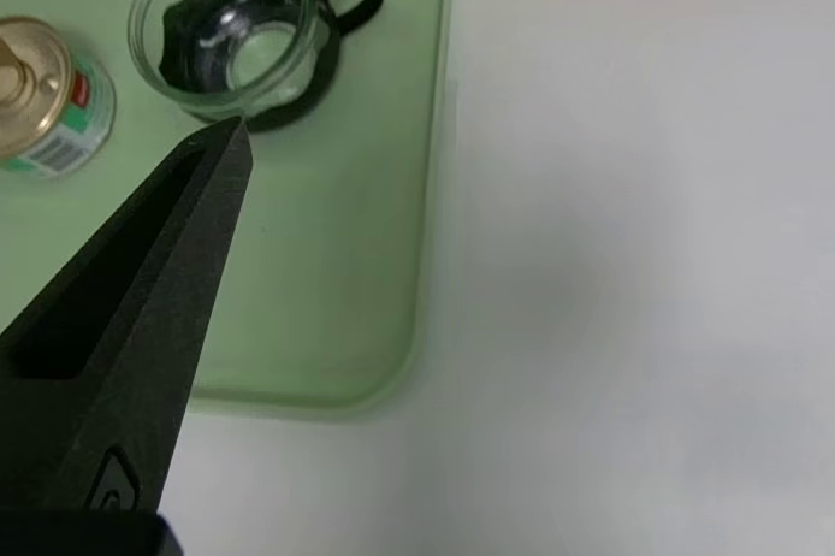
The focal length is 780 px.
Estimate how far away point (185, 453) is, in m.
0.304
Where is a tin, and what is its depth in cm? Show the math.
Pixel: (19, 107)
Edges: (5, 169), (44, 21)
Apparent size = √((44 − 5)² + (169 − 21)²) = 153 px
Actual size ≈ 6.5 cm
Distance from the camera = focal length × actual size / apparent size = 780 × 6.5 / 153 = 33.1 cm
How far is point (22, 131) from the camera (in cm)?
31.9
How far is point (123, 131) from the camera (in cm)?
35.1
